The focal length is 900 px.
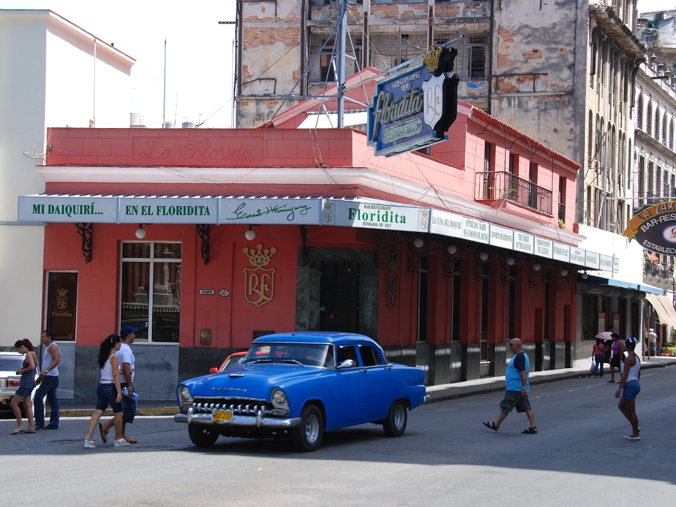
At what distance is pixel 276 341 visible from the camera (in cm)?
1312

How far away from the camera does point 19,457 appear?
11.6m

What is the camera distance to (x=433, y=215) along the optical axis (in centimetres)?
2063

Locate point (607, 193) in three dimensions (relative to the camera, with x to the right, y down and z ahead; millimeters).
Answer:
(13723, -3044, 45773)

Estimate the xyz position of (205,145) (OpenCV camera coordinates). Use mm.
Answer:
(-3146, -2566, 21280)

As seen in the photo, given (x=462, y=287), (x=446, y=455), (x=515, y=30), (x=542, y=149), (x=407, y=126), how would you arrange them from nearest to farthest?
(x=446, y=455) < (x=407, y=126) < (x=462, y=287) < (x=542, y=149) < (x=515, y=30)

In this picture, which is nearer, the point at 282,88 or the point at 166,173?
the point at 166,173

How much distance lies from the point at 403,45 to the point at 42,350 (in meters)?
26.4

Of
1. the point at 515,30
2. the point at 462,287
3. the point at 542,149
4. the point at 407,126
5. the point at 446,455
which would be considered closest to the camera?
the point at 446,455

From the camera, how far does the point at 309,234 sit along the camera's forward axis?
70.0 ft

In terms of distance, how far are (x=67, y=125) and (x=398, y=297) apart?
9644 mm

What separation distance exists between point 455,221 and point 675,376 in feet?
53.6

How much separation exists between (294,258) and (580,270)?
18709 millimetres

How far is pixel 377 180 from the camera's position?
21292 millimetres

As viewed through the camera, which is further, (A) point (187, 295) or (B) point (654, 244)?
(B) point (654, 244)

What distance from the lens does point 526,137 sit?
101 ft

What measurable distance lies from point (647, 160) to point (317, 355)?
45665 mm

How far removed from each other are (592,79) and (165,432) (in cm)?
3292

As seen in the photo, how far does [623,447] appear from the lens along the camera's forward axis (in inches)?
528

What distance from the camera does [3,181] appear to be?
2160cm

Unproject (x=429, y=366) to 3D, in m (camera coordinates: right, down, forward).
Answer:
(2.60, 3.20, 25.39)

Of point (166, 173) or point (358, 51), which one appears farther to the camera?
point (358, 51)

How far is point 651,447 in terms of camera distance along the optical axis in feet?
44.6
